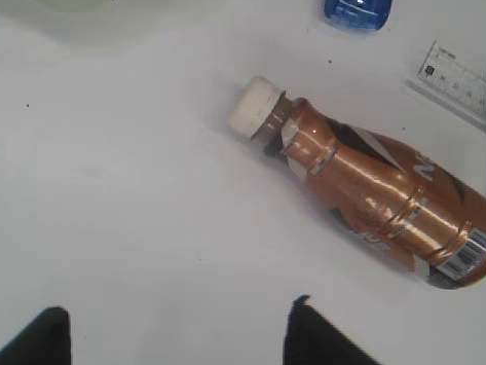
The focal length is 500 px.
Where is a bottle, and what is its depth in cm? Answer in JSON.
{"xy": [390, 195], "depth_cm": 26.3}
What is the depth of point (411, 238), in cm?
27.0
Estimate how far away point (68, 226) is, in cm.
29.7
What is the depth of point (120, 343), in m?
0.300
